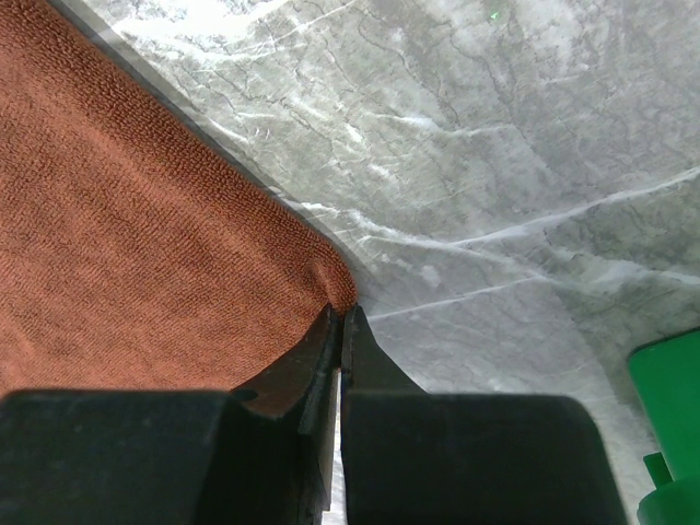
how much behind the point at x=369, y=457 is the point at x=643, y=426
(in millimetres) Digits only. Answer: 139
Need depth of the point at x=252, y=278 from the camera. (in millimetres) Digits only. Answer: 144
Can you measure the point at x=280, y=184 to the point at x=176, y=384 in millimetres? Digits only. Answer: 108
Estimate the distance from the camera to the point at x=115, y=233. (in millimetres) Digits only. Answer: 138
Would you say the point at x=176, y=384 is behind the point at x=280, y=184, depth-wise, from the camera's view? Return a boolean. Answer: True
